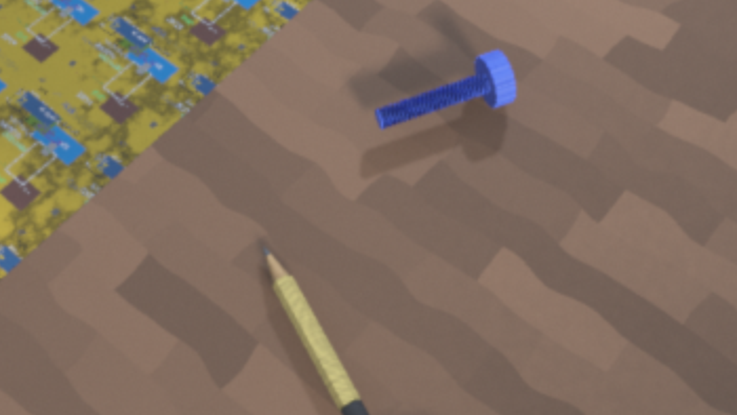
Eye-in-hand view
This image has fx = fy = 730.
In the real scene, pixel <283, 213> and the bolt at <485, 85> are separated by 12.7cm, point to point.
In the real scene, pixel <512, 323> and the pencil at <316, 346> are separated by 9.4cm, point to point.
In the real scene, pixel <449, 376> and pixel <462, 43> are separated by 19.7cm, point to point.
In the real scene, pixel <698, 327> and pixel <123, 384> are separated by 27.2cm, point to point.
In this photo, of the bolt at <485, 85> and the pencil at <316, 346>, the more distant one is the bolt.
Along the camera's viewing axis, pixel <283, 213> is 38.3cm out.
